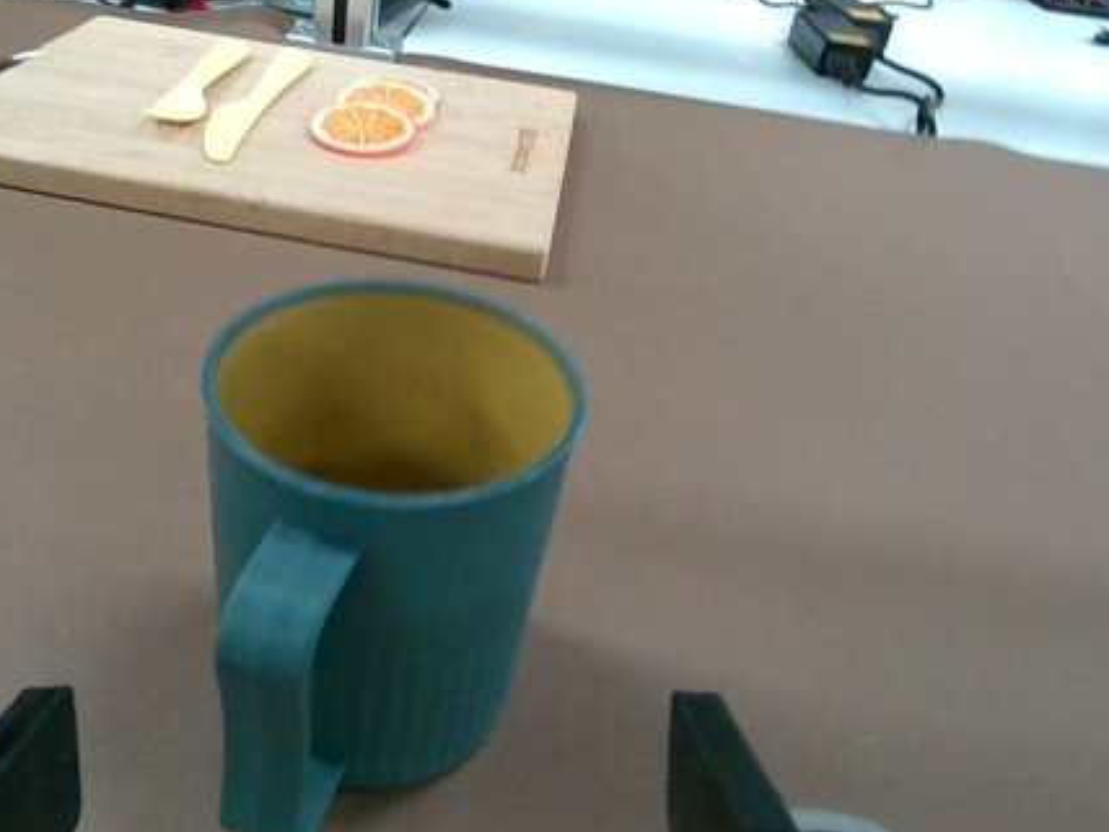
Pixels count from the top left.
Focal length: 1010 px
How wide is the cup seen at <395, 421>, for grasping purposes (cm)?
Close to 6.9 centimetres.
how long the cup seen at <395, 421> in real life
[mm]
About 117 millimetres, I think.
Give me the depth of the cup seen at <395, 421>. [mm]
255 millimetres.
